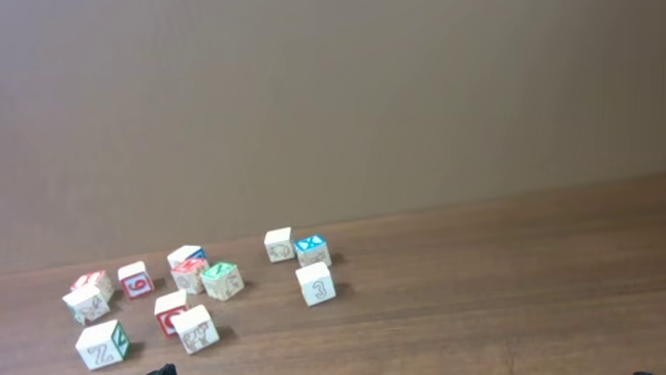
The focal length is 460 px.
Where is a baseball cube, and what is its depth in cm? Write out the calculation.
Pixel: (101, 345)
Edges: (97, 326), (108, 364)
Size in pixels = sqrt((108 - 97)**2 + (364 - 326)**2) = 40 px
Actual size ~ 3.7 cm
Depth = focal length * actual size / size in pixels = 460 * 3.7 / 40 = 42.5 cm
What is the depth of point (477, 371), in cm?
35.2
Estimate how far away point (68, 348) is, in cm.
47.0
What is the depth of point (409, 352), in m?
0.384
